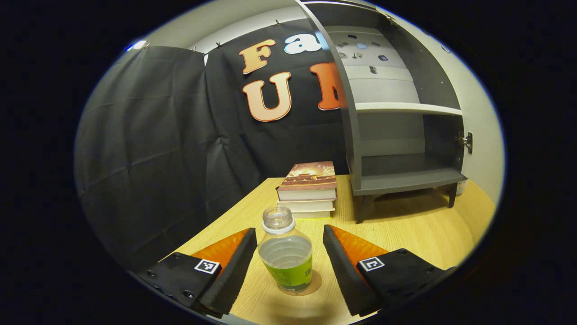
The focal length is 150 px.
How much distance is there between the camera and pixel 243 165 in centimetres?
91.8

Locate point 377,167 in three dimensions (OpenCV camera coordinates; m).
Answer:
(0.263, 0.012, 0.372)

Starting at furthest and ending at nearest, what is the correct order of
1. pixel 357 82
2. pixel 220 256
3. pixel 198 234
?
pixel 357 82 > pixel 198 234 > pixel 220 256

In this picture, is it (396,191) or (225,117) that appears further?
(225,117)

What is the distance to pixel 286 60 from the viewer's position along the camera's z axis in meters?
0.609

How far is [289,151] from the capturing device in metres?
0.790

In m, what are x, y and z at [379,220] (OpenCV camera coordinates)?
(0.250, 0.178, 0.312)

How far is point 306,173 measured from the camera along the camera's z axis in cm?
50.2

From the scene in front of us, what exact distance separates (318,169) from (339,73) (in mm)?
378

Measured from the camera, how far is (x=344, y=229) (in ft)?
1.069

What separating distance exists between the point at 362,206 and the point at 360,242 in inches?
10.44

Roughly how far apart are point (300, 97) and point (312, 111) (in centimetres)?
10.3

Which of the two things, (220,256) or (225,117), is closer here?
(220,256)

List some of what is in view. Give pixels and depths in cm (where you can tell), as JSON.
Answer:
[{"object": "clear capless bottle", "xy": [286, 253]}, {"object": "round brown coaster", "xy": [314, 284]}, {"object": "grey cabinet", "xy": [396, 135], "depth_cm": 42.3}, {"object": "table", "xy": [405, 225]}]

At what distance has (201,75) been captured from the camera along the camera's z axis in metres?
0.724

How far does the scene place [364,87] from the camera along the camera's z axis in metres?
0.440

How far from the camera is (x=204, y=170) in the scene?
0.760 metres

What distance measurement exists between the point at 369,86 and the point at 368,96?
0.053 m
